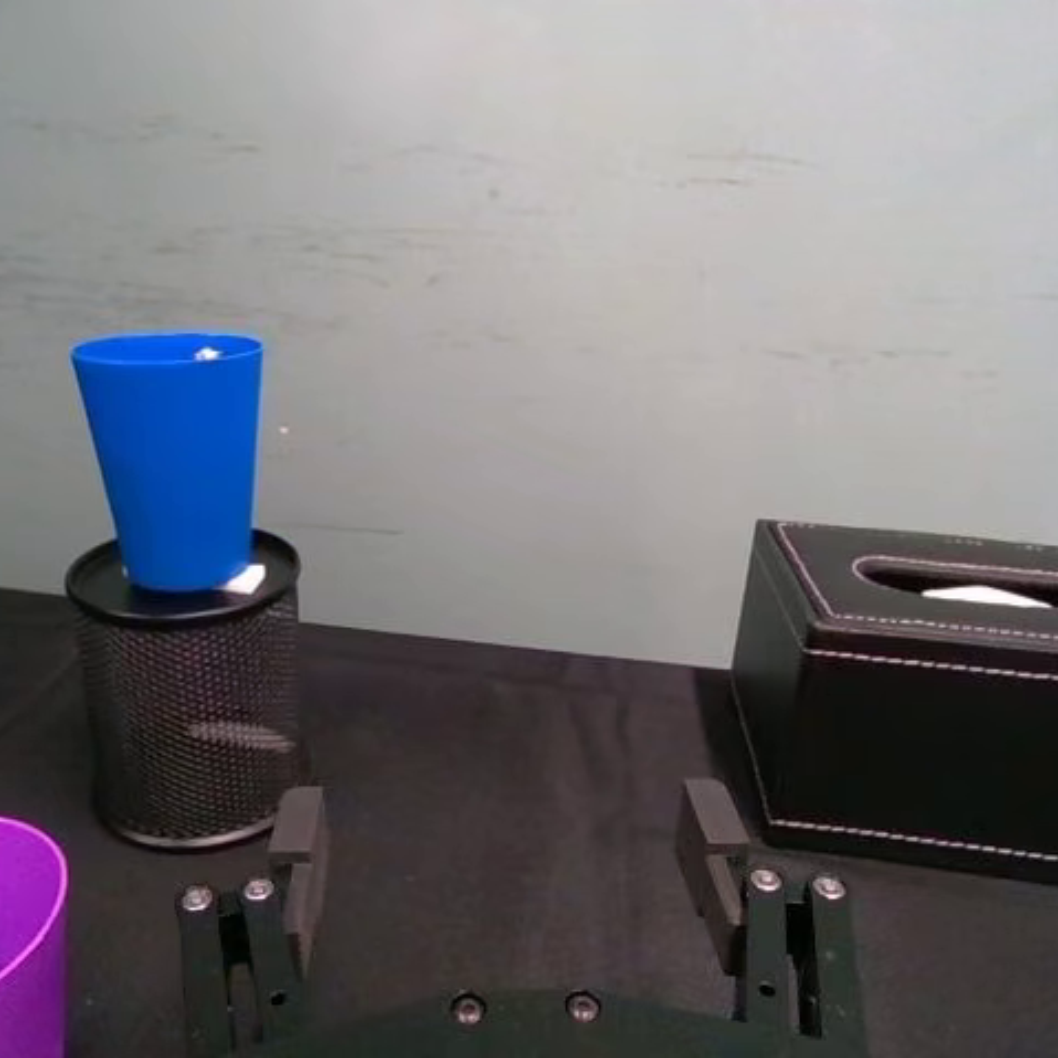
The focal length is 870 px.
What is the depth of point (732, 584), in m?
0.782
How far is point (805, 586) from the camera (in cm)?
34.4
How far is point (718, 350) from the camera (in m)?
0.718
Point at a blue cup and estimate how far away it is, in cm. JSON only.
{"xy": [171, 396], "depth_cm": 26.6}
